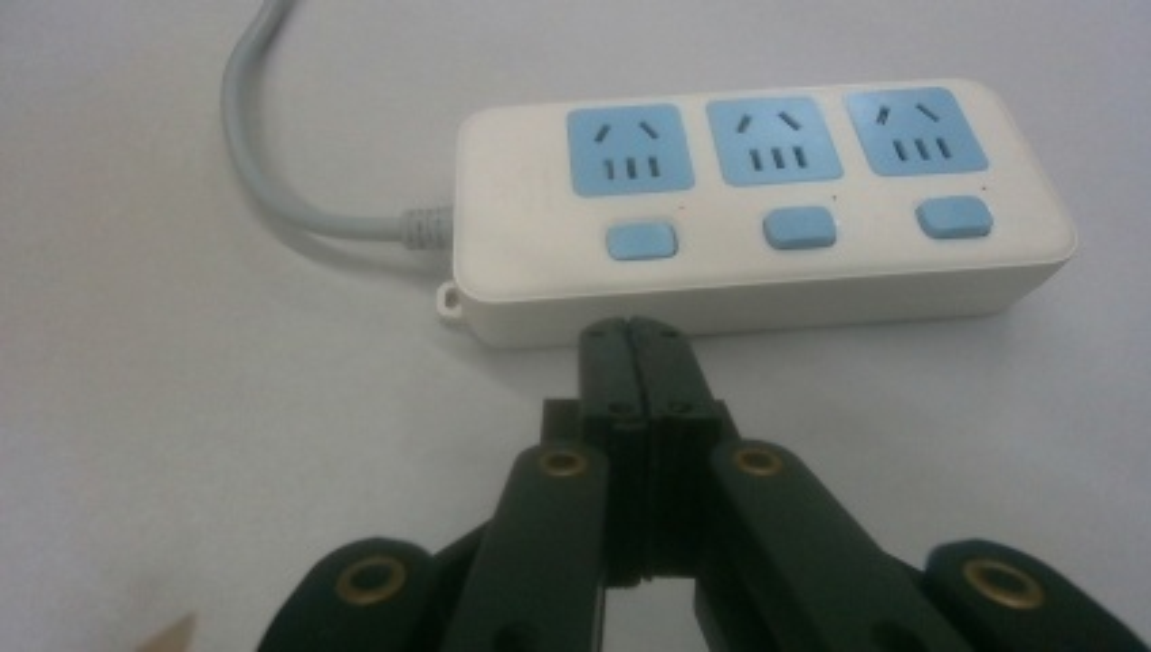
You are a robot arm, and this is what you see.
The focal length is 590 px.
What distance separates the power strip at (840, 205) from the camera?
~15.9 cm
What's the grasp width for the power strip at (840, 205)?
~7.1 cm
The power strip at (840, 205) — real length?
~16.2 cm
